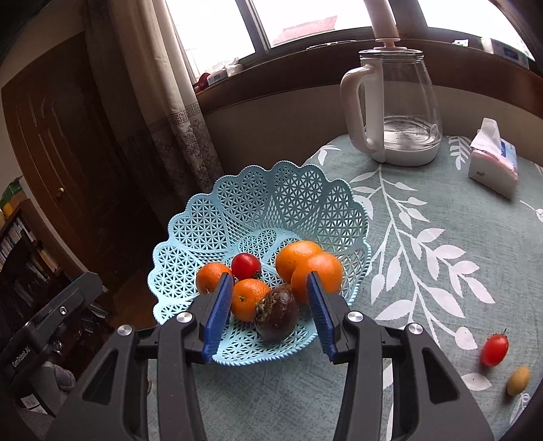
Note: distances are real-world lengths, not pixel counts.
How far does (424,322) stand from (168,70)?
3.167 ft

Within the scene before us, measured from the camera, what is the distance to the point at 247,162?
866 mm

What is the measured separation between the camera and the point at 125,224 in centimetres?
135.0

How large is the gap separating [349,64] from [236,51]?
1.691ft

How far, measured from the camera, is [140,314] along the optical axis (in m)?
1.148

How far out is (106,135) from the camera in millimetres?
1038

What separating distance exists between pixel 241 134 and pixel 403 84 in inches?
25.89

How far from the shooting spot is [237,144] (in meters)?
0.826

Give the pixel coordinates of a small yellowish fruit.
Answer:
(518, 381)

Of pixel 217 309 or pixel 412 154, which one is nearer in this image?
pixel 217 309

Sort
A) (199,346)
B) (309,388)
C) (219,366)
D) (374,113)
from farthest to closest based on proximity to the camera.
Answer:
(374,113) → (219,366) → (309,388) → (199,346)

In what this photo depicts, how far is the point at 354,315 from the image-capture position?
7.5 cm

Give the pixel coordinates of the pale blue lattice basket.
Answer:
[305,204]

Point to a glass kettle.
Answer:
(395, 105)

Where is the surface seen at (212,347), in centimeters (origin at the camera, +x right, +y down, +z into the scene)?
(-2.4, 5.1, 7.4)

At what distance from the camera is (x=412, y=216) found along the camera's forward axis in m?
0.202

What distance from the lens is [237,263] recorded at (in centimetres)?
20.0

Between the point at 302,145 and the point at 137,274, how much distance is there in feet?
5.415

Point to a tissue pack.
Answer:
(494, 159)

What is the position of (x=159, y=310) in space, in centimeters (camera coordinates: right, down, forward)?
(-9.9, 7.8, 15.7)

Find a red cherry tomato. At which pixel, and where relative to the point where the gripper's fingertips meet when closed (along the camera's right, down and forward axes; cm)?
(246,265), offset (-2.4, 0.4, 6.7)

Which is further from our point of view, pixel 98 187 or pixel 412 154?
pixel 98 187

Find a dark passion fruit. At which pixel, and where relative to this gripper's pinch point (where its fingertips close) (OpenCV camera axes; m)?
(278, 317), offset (0.004, 0.025, -0.002)
